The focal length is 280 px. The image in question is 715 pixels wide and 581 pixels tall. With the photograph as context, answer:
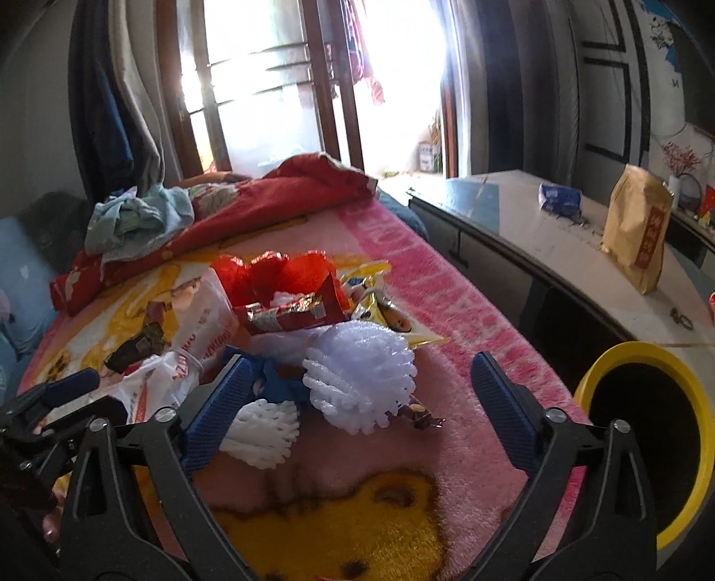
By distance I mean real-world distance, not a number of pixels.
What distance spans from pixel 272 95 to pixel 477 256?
1389 millimetres

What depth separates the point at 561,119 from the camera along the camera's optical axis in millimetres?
1275

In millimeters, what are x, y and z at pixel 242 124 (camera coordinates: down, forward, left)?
(-912, 1277, 652)

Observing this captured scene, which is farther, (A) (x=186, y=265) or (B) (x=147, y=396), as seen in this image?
(A) (x=186, y=265)

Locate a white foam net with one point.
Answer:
[362, 373]

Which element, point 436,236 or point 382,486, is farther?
point 436,236

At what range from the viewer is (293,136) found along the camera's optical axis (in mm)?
1435

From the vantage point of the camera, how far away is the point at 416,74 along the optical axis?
75.67 inches

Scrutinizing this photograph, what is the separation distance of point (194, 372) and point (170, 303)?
8.38 inches

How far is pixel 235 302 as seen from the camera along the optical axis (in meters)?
0.242

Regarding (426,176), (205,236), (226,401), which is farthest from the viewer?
(426,176)

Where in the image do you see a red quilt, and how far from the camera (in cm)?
(250, 201), 47.8 cm

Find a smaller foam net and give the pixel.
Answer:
(264, 431)

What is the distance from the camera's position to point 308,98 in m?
1.322

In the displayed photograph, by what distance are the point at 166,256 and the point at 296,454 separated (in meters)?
0.444

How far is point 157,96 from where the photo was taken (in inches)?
34.57

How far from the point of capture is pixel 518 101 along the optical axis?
1.341 metres

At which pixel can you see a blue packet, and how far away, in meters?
(559, 197), 0.702 meters

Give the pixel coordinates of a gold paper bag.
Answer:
(637, 228)

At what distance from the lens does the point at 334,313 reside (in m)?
0.155

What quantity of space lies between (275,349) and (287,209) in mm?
348

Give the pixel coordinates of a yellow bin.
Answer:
(648, 429)

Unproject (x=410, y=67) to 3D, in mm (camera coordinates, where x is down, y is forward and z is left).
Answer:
(-1924, 1854, -473)
